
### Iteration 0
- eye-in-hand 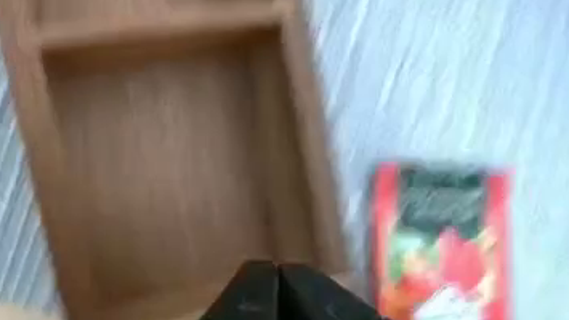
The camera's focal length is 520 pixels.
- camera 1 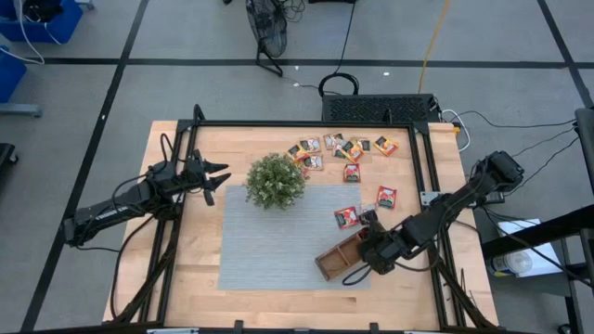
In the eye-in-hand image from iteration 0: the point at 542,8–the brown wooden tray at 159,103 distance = 17.7 cm

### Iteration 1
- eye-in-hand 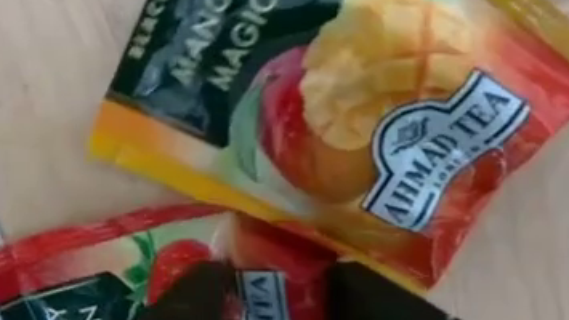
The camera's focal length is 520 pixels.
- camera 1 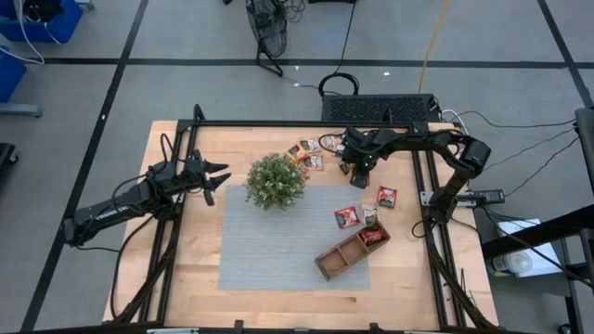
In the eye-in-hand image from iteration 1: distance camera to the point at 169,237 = 10.4 cm
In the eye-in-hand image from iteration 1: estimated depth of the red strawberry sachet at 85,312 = 10.5 cm
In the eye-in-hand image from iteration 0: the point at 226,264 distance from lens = 17.4 cm
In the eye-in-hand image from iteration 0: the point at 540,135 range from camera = 24.1 cm
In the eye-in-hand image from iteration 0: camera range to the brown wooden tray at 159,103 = 16.9 cm
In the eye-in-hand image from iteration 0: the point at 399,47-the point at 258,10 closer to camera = The point at 258,10
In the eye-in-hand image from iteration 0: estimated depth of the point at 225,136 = 17.6 cm
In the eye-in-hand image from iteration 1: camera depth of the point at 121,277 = 10.4 cm
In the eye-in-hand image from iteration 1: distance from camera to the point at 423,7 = 9.2 cm
